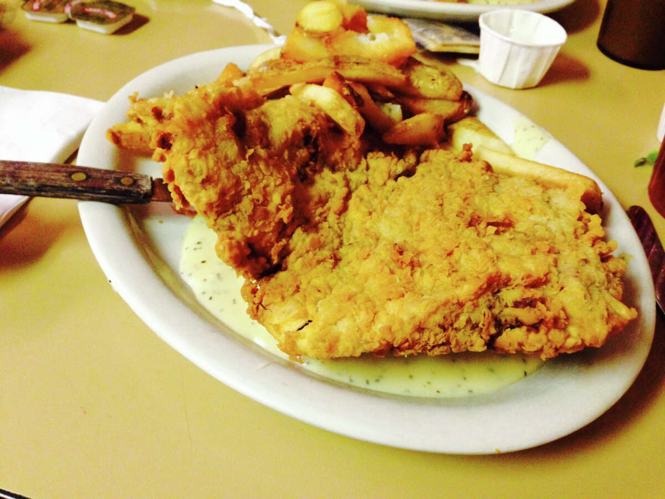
Prompt: Judging by the image, how wide do you think the condiment cup at (517, 46) is, in inches? Number only.
Response: 2.5

Prompt: What depth would a depth sensor at the camera report for the fried breaded steak at (386, 232), in inches? Number only.
Response: 10.2

Prompt: How long is the fried breaded steak at (386, 232), measured along its longest visible side, in inches? Number only.
Response: 9.4

Prompt: Taking depth into account, what's the distance between the condiment cup at (517, 46) and the golden french fry at (319, 73), in inches? Number only.
Response: 7.9

Prompt: please estimate depth for the condiment cup at (517, 46)
In inches, please. Number only.
Response: 16.4

Prompt: How big is the golden french fry at (319, 73) along its longest side, in inches? Number only.
Response: 3.4

